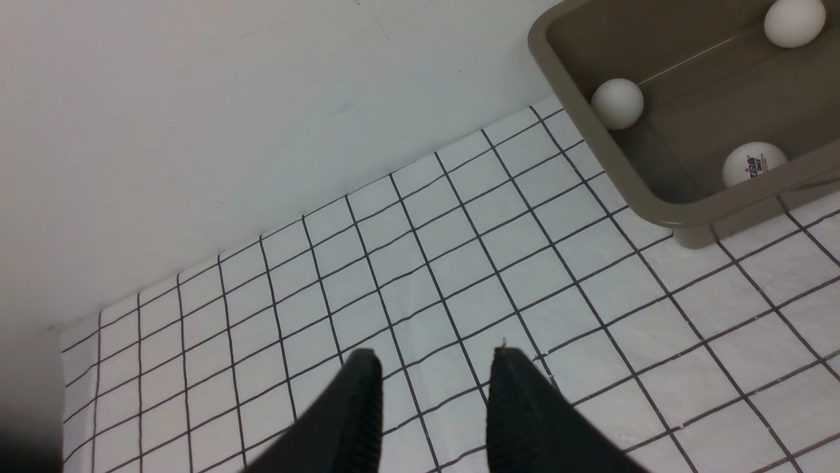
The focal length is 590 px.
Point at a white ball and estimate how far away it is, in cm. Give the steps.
Location: (617, 99)
Endpoints: (603, 83), (633, 123)
Size in the image = √((633 − 603)² + (123 − 83)²) = 50 px
Physical size ≈ 4.0 cm
Depth = focal length × physical size / size in the image = 590 × 4.0 / 50 = 47.2 cm
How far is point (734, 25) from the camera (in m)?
0.495
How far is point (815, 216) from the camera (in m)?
0.397
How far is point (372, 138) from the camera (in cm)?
53.5
